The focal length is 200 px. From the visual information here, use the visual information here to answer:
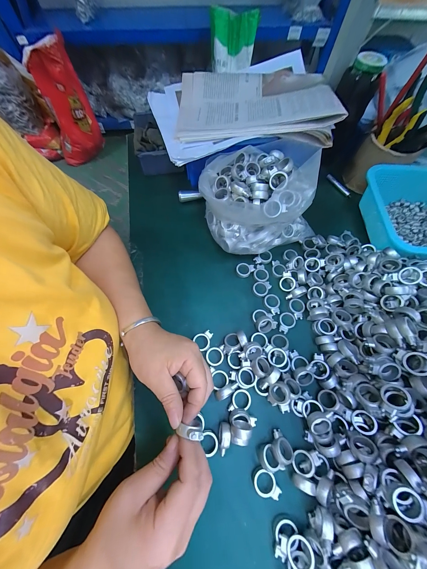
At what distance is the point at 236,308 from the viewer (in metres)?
0.333

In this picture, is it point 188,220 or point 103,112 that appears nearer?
point 188,220

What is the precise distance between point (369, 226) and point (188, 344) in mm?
397

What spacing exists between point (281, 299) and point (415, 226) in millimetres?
310

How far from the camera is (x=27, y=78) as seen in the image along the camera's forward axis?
149.2cm

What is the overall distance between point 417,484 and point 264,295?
25.0 centimetres

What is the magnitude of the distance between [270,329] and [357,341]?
125mm

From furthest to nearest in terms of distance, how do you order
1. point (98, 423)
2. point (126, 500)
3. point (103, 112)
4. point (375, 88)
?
point (103, 112) → point (375, 88) → point (98, 423) → point (126, 500)

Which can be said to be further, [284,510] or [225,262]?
[225,262]

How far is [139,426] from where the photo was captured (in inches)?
10.32

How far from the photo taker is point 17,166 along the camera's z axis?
0.153 meters

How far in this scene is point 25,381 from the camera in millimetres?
147

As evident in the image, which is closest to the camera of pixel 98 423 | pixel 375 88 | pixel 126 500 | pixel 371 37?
pixel 126 500

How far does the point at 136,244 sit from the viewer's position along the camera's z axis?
0.380 meters

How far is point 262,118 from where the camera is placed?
1.108 feet

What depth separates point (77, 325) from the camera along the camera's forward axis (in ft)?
0.589

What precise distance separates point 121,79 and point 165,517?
9.492ft

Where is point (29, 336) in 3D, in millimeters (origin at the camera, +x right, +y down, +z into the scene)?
(-134, 37, 146)

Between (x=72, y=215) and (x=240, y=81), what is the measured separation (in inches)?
17.96

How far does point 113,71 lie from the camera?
1881mm

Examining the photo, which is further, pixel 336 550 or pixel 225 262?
pixel 225 262

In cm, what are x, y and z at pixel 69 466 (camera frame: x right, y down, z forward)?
(-11.9, 15.0, 16.6)

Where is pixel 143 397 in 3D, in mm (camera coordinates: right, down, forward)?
(-97, 156, 276)
